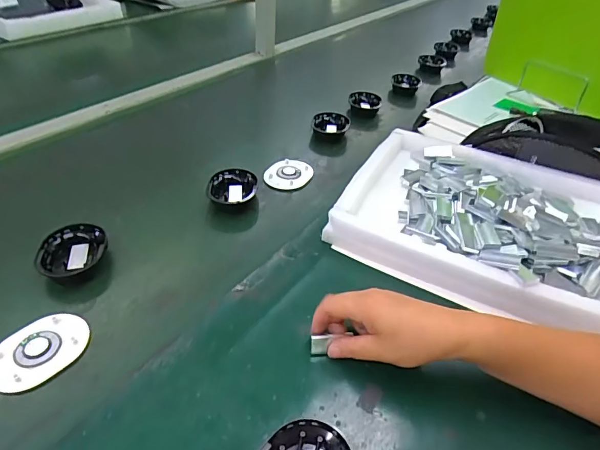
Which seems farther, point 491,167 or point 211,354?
point 491,167

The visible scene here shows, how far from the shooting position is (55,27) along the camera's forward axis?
3.661 ft

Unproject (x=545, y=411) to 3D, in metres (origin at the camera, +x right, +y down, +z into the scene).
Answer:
(0.225, 0.171, 0.375)

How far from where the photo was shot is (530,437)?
14.02 inches

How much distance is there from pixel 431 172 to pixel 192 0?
1397 mm

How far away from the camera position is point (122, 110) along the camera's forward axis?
800 millimetres

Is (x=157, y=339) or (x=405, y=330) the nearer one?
(x=405, y=330)

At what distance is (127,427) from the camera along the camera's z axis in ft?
1.116

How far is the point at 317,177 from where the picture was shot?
2.170 ft

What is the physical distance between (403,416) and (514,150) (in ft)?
1.544

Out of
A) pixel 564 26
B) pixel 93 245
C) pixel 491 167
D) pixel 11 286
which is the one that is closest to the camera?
pixel 11 286

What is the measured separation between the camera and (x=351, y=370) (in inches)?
15.52

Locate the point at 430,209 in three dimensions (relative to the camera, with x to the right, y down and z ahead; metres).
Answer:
(0.178, -0.021, 0.560)

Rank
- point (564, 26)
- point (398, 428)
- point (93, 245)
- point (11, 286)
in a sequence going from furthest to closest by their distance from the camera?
point (564, 26), point (93, 245), point (11, 286), point (398, 428)

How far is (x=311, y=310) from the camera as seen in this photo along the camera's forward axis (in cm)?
45.4

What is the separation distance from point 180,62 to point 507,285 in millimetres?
1429

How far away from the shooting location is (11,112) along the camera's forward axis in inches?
52.83

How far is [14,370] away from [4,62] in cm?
120.4

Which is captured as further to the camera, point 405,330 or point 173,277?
point 173,277

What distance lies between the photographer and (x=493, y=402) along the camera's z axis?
38.0cm

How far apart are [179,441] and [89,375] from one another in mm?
115

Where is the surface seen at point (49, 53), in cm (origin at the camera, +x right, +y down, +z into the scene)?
(-73.6, -50.3, 120.5)

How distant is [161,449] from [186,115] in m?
0.730
